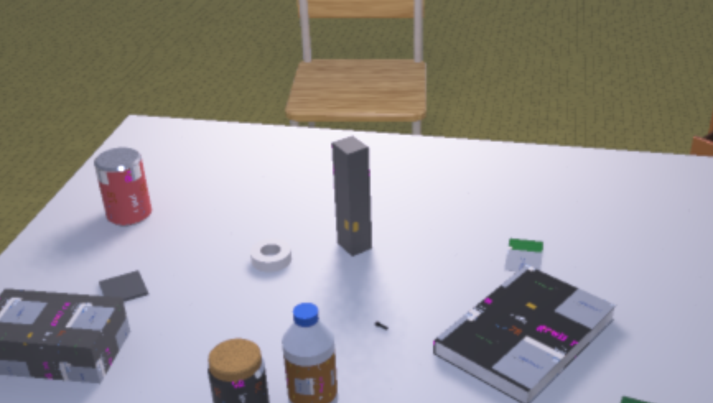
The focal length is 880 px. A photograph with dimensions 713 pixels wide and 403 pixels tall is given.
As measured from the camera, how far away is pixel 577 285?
1275 mm

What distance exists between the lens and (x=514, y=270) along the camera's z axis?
1309mm

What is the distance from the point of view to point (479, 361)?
1112mm

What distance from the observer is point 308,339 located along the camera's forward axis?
1.022 metres

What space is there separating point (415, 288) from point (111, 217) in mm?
521

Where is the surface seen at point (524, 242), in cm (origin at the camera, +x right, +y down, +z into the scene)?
(26.4, 6.5, 136.9)

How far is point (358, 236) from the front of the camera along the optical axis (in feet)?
4.401

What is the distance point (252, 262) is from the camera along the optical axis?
4.394 feet

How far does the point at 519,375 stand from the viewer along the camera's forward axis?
108.7cm

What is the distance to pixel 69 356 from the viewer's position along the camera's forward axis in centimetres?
112.2

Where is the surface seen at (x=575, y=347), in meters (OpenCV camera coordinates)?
(0.287, 0.193, 1.137)
